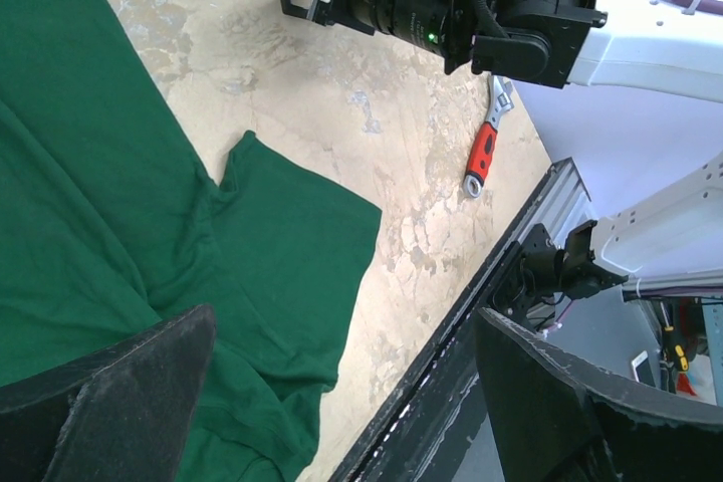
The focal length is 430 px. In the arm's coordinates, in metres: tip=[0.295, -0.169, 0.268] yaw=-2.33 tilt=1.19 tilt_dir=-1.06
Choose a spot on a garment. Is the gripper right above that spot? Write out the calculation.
Garment: at (93, 236)
Where the gripper would land: (167, 335)
Gap right in the picture ≈ -0.063 m
Gap up in the picture ≈ 0.068 m
Picture right, in the arm's axes = (cos(yaw), sin(yaw)) = (cos(-2.33), sin(-2.33)) = (-0.688, -0.725)
Picture up, in the arm's axes = (-sin(yaw), cos(yaw)) = (0.725, -0.688)
Move = gap right × picture right + gap up × picture up = -0.063 × (-0.688, -0.725) + 0.068 × (0.725, -0.688) = (0.093, -0.001) m
New position = tip + move = (0.295, -0.169) + (0.093, -0.001) = (0.388, -0.170) m
Distance to move = √(0.093² + (-0.001)²) = 0.093 m
Lined up (within 0.02 m)? 0.093 ≥ 0.02, so no
